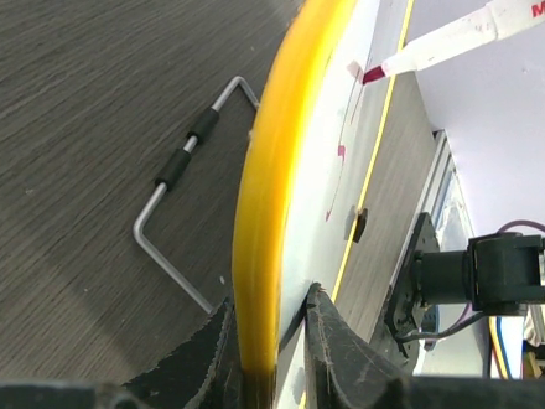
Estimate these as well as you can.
Relative to the camera, pixel column 8, row 281 sits at a depth of 19 cm.
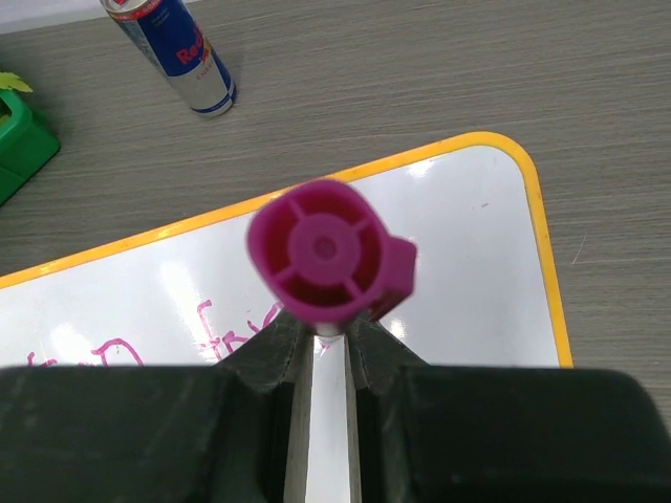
Relative to the camera, pixel column 259, row 254 sits at a depth of 7 cm.
